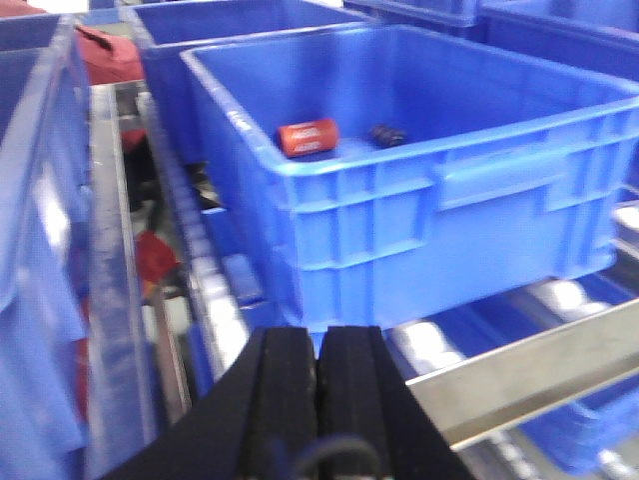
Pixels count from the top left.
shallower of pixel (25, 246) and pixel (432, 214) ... Pixel (25, 246).
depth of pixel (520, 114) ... 0.52 m.
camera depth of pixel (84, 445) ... 0.30 m.
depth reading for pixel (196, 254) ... 0.49 m.
